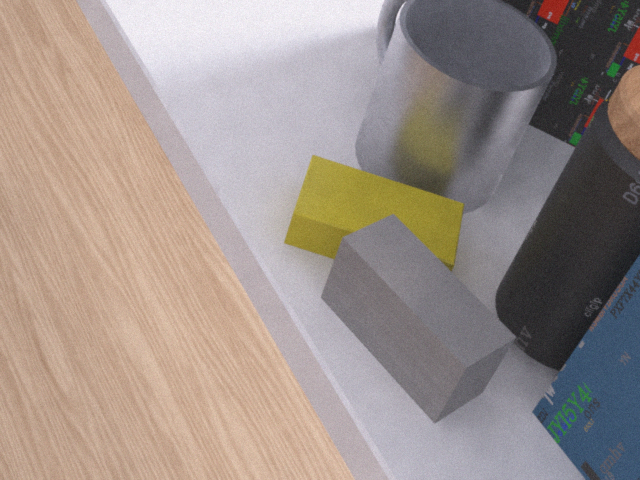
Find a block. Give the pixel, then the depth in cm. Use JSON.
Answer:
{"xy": [415, 317], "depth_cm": 44.2}

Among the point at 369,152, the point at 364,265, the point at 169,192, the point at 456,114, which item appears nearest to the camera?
the point at 364,265

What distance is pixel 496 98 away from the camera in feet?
1.617

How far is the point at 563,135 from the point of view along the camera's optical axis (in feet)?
2.017

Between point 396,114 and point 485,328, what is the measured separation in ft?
0.425

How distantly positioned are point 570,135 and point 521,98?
12.5 centimetres

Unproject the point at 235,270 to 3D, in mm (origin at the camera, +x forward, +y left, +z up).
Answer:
(526, 43, -15)

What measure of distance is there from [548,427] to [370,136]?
0.176 m

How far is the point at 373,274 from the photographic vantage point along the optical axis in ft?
1.490

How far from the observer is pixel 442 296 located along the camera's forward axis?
452mm

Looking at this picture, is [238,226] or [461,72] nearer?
[238,226]

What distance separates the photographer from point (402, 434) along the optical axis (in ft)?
1.478

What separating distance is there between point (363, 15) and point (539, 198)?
171mm

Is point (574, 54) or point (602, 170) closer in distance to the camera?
point (602, 170)

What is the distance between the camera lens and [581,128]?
1.990 feet

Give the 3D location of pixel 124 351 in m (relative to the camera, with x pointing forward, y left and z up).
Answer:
(1.444, 0.271, -0.154)

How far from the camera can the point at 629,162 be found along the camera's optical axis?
0.410 m

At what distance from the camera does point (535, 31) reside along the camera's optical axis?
0.535m
